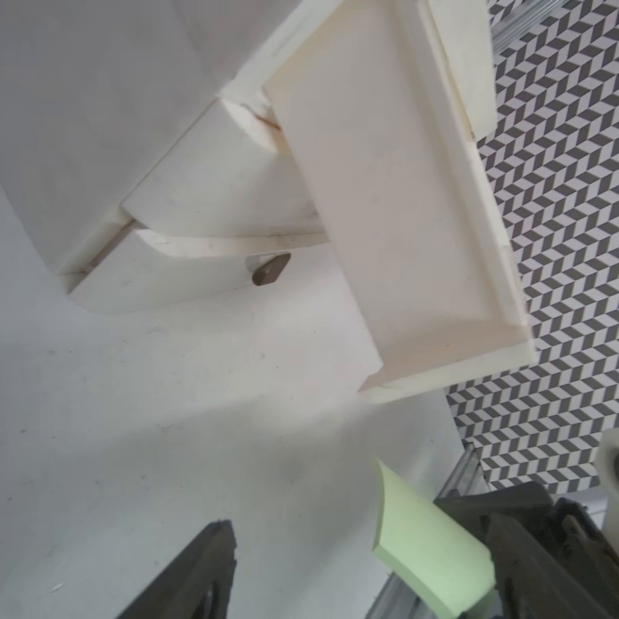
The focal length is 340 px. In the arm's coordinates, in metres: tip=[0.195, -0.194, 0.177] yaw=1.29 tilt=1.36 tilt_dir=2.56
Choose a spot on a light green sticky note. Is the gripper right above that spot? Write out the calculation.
Light green sticky note: at (427, 535)
Spot straight below the gripper: (67, 585)
Offset right in the picture ≈ 0.087 m
Offset up in the picture ≈ 0.017 m
Picture right, in the arm's axes = (cos(yaw), sin(yaw)) = (cos(1.29), sin(1.29)) = (0.277, 0.961)
Picture up, in the arm's axes = (-sin(yaw), cos(yaw)) = (-0.961, 0.277)
Move = offset right * picture right + offset up * picture up = 0.087 * (0.277, 0.961) + 0.017 * (-0.961, 0.277) = (0.008, 0.088) m
Goal = tip + move = (0.195, -0.194) + (0.008, 0.088) = (0.203, -0.106) m
Length of the move = sqrt(0.008^2 + 0.088^2) = 0.088 m
Lined up (within 0.02 m)? 0.088 >= 0.02, so no
